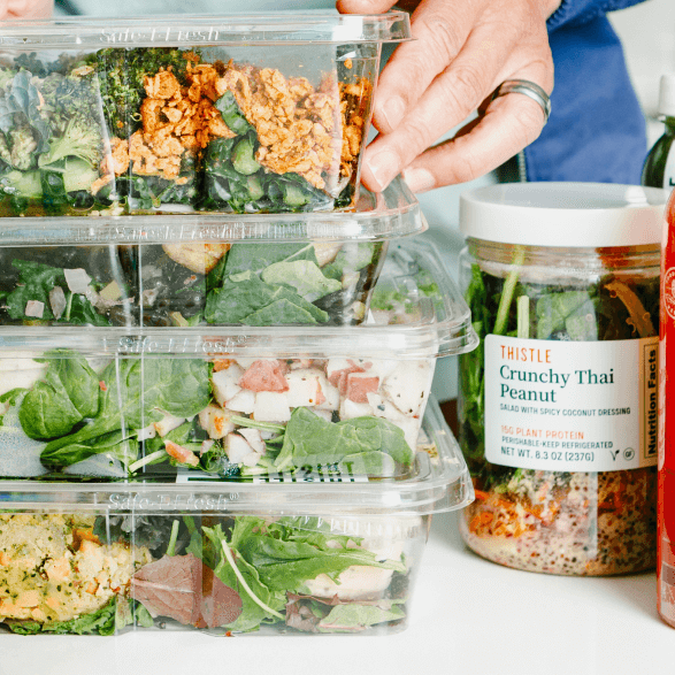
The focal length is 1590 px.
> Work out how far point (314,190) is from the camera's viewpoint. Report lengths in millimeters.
around 615 mm
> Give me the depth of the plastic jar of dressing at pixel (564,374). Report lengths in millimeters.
around 653 mm
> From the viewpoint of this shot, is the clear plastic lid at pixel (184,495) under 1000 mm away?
yes
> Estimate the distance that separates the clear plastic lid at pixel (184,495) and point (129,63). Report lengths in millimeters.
around 170 mm
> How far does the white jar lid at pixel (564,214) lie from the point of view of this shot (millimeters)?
around 656 mm
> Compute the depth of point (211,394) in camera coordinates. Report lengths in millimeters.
around 633 mm
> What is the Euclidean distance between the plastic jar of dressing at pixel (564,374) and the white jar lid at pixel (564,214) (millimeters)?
around 66 mm
